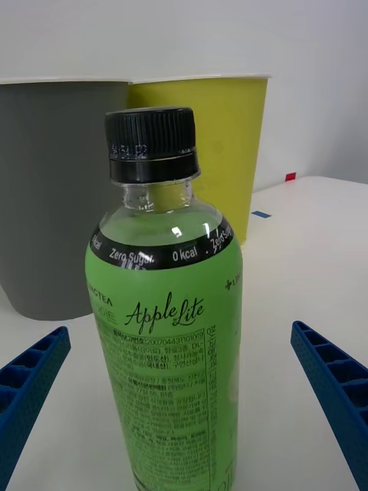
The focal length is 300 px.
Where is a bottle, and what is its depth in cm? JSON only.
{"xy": [165, 323], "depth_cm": 10.0}
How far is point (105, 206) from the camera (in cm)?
29.8
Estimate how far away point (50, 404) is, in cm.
23.6
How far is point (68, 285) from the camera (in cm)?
31.1
